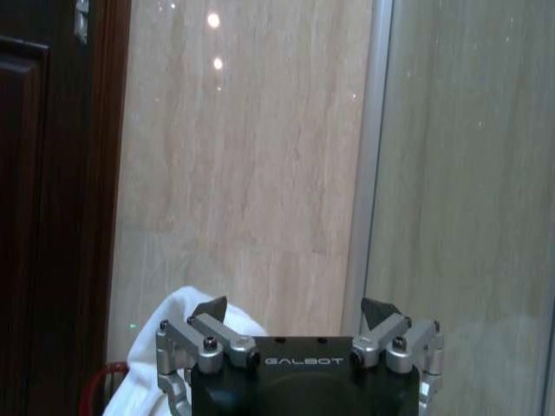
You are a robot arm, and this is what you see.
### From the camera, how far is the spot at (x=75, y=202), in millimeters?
643

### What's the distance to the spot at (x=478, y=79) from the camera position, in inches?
16

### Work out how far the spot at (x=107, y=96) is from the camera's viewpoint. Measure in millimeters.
538

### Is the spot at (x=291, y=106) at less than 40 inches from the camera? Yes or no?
Yes.

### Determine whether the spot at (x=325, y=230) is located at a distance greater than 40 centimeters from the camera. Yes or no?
Yes.

